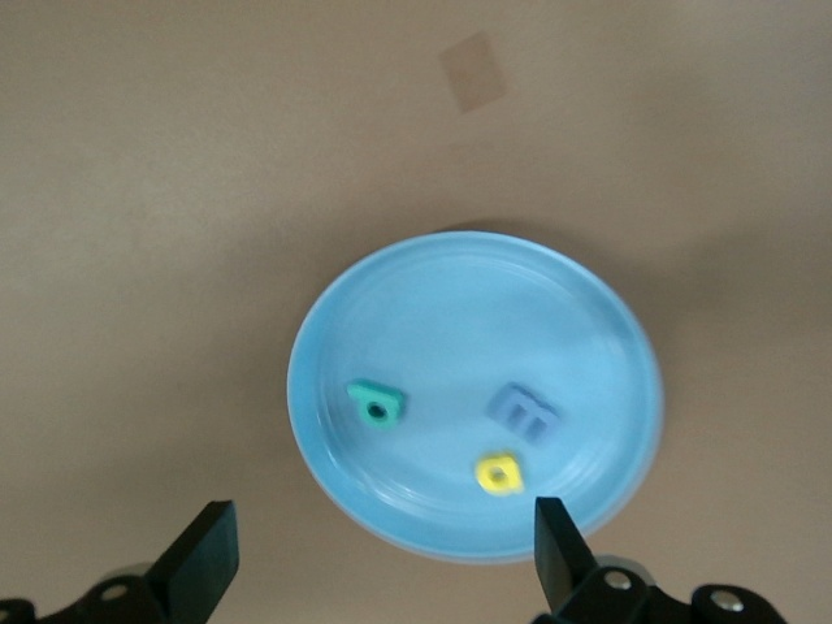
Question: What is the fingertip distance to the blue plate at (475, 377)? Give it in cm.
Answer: ~13.0 cm

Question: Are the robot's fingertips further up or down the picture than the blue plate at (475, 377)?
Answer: down

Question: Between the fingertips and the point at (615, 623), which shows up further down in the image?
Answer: the point at (615, 623)

